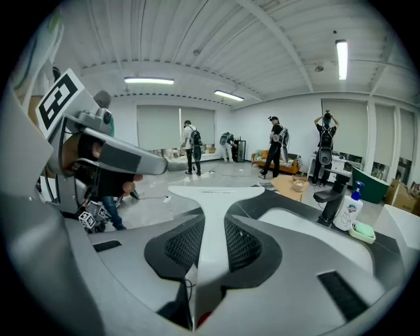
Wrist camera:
What's farther from the viewpoint: point <300, 144> or point <273, 140>? Tell me briefly.
Looks like point <300, 144>.

What is the distance between the camera and point <178, 122>? Tell me briefly.
Maybe 12.3 feet.

Let me know the depth of point <202, 103>. Answer in a sentence.
It's roughly 12.9 feet from the lens.

